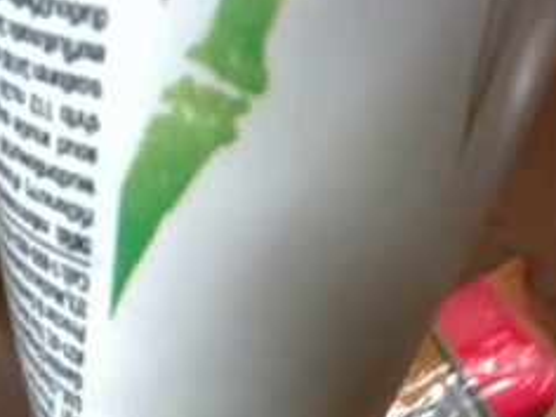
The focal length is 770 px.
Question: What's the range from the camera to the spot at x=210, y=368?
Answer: 5.4 cm

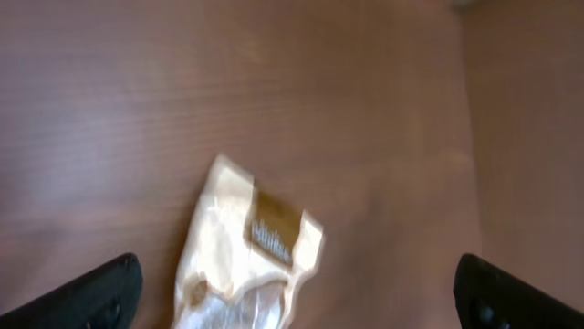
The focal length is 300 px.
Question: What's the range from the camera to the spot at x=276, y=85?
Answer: 34.4 cm

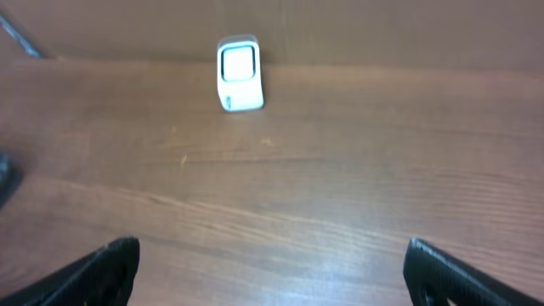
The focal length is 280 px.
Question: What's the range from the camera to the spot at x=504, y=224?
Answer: 39.5 cm

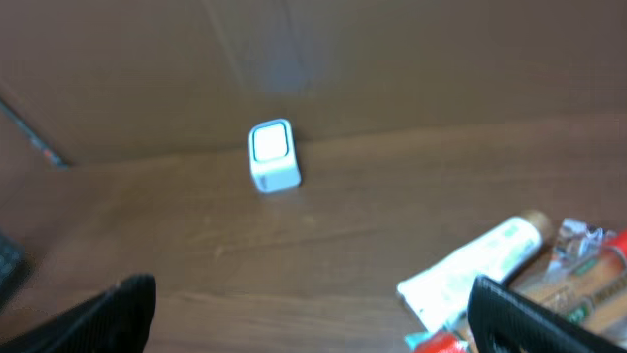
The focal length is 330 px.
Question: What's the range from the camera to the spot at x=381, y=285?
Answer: 45.9 cm

